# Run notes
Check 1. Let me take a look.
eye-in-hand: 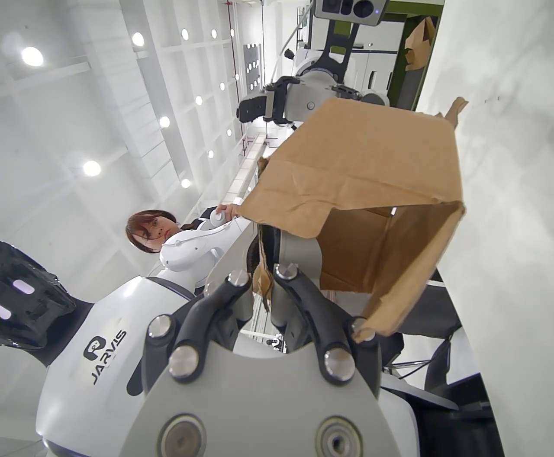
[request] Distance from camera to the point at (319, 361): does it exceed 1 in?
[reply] Yes.
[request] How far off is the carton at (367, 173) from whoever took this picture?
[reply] 3.1 in.
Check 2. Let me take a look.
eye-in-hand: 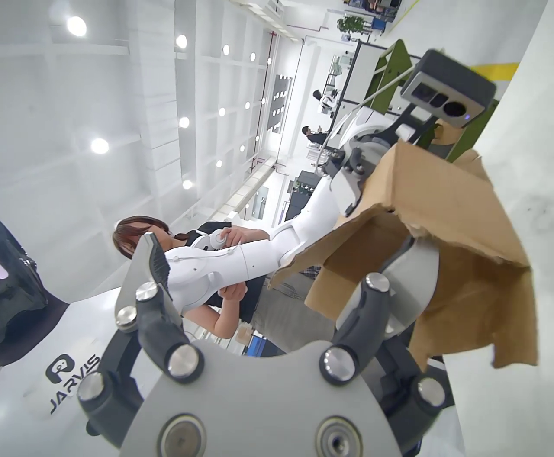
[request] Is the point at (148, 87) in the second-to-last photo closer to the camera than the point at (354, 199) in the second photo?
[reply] No.
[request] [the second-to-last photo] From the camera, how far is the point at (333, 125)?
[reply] 3.9 in.
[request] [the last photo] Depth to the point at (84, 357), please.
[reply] 9.2 in.
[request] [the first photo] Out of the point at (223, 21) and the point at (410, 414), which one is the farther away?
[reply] The point at (223, 21).
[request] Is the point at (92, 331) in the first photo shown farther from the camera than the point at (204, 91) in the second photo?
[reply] No.
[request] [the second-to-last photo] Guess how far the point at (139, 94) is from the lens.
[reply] 145.4 in.
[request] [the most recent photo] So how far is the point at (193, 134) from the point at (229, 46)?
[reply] 86.7 in.
